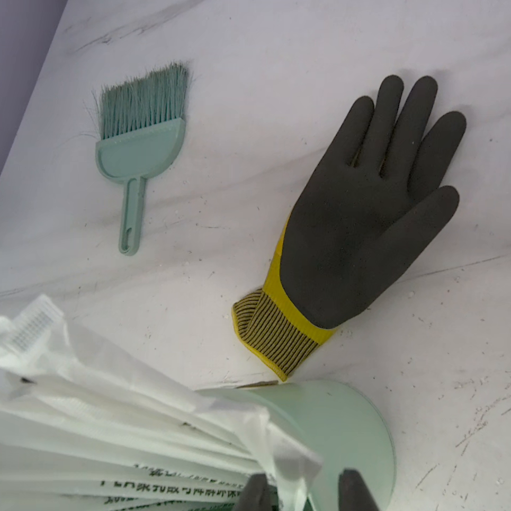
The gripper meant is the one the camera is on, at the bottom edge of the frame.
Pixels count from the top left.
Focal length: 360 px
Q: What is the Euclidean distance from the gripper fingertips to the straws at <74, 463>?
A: The gap from the gripper tips to the straws at <74, 463> is around 8.1 centimetres.
